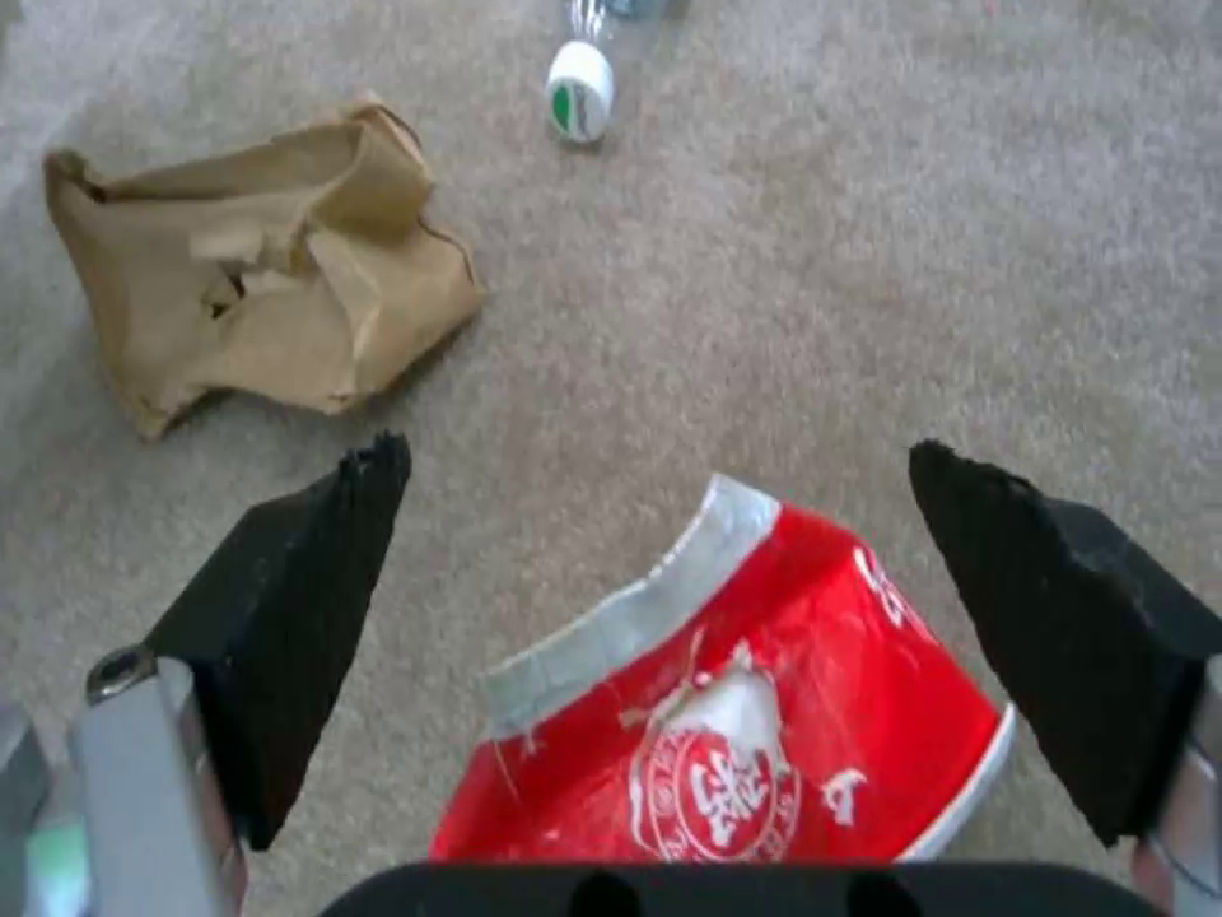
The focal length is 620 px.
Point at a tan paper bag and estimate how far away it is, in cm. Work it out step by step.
Position in the image: (278, 269)
Opposite edges: (88, 299), (459, 241)
Size in the image = √((459 - 88)² + (299 - 241)²) = 376 px
True size ≈ 14.7 cm
Depth = focal length · true size / size in the image = 620 · 14.7 / 376 = 24.2 cm
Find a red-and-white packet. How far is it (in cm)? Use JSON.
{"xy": [758, 704], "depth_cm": 16.4}
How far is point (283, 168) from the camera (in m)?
0.22
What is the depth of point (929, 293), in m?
0.26
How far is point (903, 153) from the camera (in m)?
0.29
